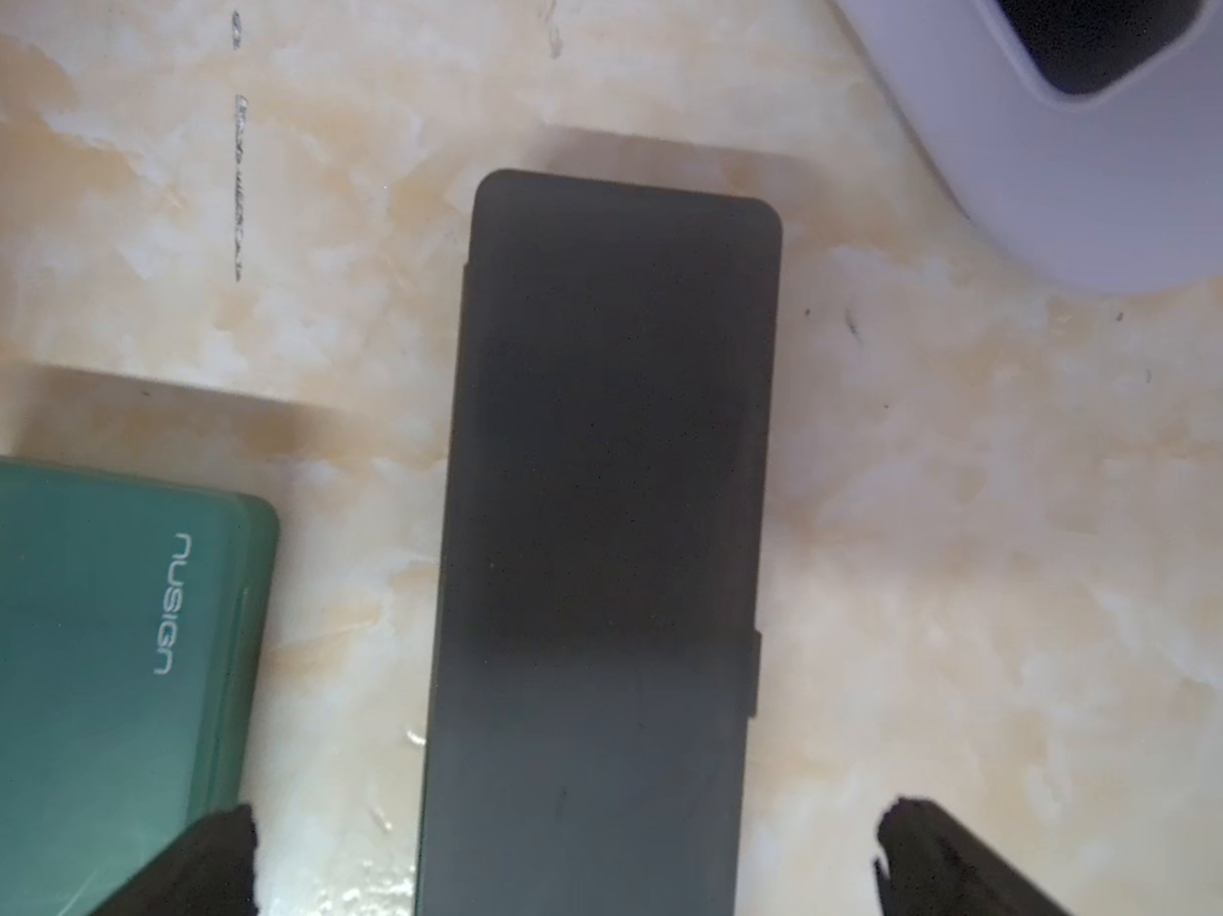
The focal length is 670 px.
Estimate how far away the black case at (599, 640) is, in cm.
14.4
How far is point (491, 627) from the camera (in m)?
0.144
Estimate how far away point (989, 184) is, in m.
0.156
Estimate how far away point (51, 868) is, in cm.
13.8
